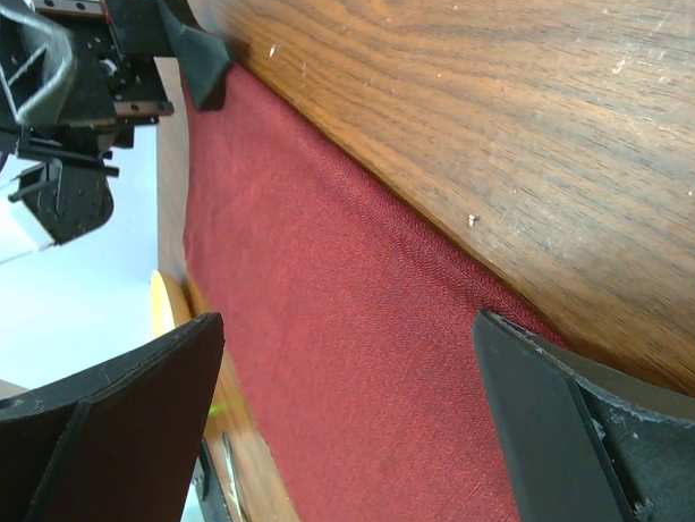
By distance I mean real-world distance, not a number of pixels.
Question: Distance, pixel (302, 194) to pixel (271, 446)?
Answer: approximately 19.5 cm

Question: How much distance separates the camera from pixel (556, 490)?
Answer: approximately 9.1 cm

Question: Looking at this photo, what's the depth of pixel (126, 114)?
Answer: approximately 32.7 cm

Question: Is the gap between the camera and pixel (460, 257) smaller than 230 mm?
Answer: yep

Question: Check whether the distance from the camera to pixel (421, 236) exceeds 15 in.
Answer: nope

